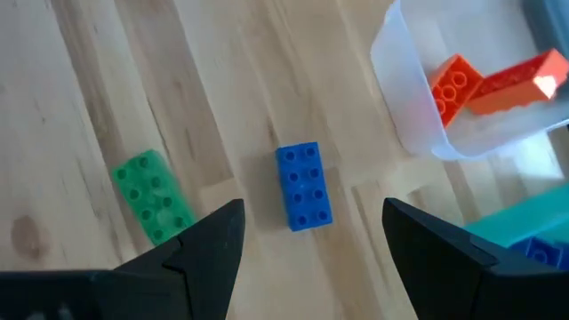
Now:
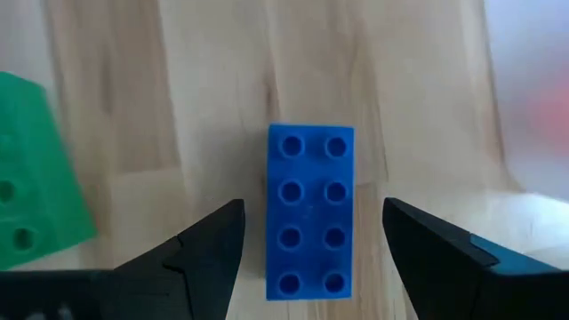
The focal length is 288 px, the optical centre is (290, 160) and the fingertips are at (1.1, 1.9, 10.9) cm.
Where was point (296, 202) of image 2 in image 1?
[296, 181]
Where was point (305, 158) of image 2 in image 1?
[297, 160]
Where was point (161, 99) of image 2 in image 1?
[217, 145]
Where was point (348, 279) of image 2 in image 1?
[328, 212]
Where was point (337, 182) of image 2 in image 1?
[314, 168]
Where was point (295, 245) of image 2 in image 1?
[300, 201]
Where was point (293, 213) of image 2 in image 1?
[296, 186]
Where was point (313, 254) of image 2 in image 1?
[309, 204]
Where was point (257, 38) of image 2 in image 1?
[259, 104]
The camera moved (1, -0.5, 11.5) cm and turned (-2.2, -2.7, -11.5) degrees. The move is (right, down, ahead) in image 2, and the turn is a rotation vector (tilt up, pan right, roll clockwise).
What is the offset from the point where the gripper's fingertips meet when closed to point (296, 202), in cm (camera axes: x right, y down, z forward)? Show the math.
In image 1: (296, 181)
Lens distortion: small
Corrected for the turn = (296, 181) rotated by (2.2, 2.7, 11.5) degrees = (306, 172)
Disparity in y = 172 - 202 = -30 px
Pixels from centre = 172 - 160 = 12 px
Depth = (focal length * move down - pixels from centre * move ahead) / disparity = (288 * (-0.5) - 12 * 11.5) / (-30) = (-144 - 138) / (-30) = -282 / (-30) = 9.4 cm
Right of the camera = (x - centre x) * depth / focal length = (296 - 290) * 9.4 / 288 = 0.2 cm
Down from the camera = (y - centre y) * depth / focal length = (202 - 160) * 9.4 / 288 = 1.4 cm
From the fingertips = (right, down, depth) - fingertips = (0.2, 1.4, 9.4) - (1.1, 1.9, 10.9) = (-0.9, -0.5, -1.5) cm
Between the fingers? yes
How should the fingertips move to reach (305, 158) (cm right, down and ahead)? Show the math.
In image 1: (297, 160)
Lens distortion: small
Corrected for the turn = (297, 160) rotated by (2.2, 2.7, 11.5) degrees = (311, 152)
Disparity in x = 311 - 305 = 6 px, too small to triangulate
Estimated depth ~ 10.3 cm
Right of the camera = (x - centre x) * depth / focal length = (305 - 290) * 10.3 / 288 = 0.5 cm
Down from the camera = (y - centre y) * depth / focal length = (158 - 160) * 10.3 / 288 = -0.1 cm
From the fingertips = (right, down, depth) - fingertips = (0.5, -0.1, 10.3) - (1.1, 1.9, 10.9) = (-0.6, -2.0, -0.6) cm
Between the fingers? no
